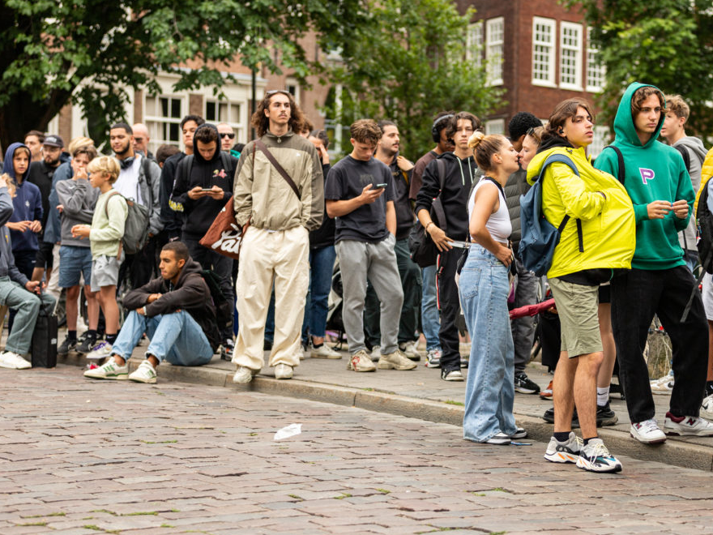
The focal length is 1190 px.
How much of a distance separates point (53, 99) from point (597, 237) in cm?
1898

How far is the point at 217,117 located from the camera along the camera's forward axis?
1515 inches

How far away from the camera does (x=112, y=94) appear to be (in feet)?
80.4

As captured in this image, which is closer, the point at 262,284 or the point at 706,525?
the point at 706,525

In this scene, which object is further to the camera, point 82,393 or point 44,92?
point 44,92

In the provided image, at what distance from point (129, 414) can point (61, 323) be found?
6910 millimetres

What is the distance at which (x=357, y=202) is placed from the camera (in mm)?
10930

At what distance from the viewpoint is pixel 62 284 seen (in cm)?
1261

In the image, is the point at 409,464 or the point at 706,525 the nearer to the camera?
the point at 706,525

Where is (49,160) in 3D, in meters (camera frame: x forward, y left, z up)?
(14.90, 3.81, 1.32)

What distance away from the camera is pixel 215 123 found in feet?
45.0

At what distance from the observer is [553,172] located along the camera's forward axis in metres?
6.98

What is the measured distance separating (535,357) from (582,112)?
229 inches

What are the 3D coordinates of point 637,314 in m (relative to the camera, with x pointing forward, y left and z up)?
(7.17, -1.70, -0.28)

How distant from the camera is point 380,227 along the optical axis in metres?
11.2

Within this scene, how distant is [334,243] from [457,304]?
2.09 meters

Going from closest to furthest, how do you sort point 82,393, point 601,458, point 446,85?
1. point 601,458
2. point 82,393
3. point 446,85

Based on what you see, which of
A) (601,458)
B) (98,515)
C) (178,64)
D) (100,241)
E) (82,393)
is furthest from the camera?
(178,64)

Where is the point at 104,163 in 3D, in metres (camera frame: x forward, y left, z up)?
(12.12, 2.54, 1.05)

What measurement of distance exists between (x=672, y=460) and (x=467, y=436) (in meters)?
1.34

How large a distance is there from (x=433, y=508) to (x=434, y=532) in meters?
0.49

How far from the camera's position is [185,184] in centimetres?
1194

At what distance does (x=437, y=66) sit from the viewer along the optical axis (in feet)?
114
